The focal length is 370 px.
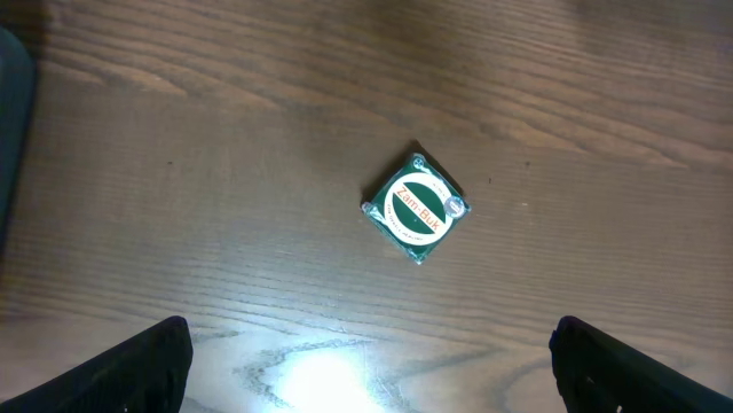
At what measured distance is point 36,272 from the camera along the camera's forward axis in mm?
279

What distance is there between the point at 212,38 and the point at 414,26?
0.540 feet

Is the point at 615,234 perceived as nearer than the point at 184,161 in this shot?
No

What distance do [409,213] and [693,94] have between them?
30.1 centimetres

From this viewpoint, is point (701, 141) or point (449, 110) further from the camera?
point (701, 141)

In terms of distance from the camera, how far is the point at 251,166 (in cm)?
29.8

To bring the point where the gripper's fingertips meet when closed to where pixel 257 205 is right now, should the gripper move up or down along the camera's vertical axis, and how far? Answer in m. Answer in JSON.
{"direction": "up", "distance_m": 0.035}

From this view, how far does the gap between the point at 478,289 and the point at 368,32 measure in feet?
0.777

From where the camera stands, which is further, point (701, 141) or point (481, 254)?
point (701, 141)

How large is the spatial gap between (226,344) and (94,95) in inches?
8.60

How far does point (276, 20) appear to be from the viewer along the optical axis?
0.299m

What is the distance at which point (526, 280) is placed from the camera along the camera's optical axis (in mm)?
327

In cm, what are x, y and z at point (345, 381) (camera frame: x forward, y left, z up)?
(30.8, 2.1, -14.4)

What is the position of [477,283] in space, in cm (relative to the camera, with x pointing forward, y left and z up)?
(32.2, -9.2, -6.6)

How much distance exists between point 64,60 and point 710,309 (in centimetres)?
59.9

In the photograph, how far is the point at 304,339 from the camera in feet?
0.996

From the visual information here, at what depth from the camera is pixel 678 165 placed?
1.132 ft

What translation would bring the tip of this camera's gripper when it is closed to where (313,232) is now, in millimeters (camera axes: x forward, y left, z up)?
(209, 46, 13)

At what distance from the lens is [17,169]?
0.277 meters

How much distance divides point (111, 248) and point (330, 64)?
0.225m

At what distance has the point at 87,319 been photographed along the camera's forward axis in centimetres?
28.3

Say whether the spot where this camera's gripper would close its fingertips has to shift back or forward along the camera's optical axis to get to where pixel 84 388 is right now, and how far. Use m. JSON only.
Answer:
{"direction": "back", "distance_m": 0.029}

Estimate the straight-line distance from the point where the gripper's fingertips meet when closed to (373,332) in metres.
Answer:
0.227

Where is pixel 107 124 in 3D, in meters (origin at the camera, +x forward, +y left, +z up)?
(0.284, 0.203, 0.064)

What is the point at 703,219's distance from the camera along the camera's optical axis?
349 millimetres
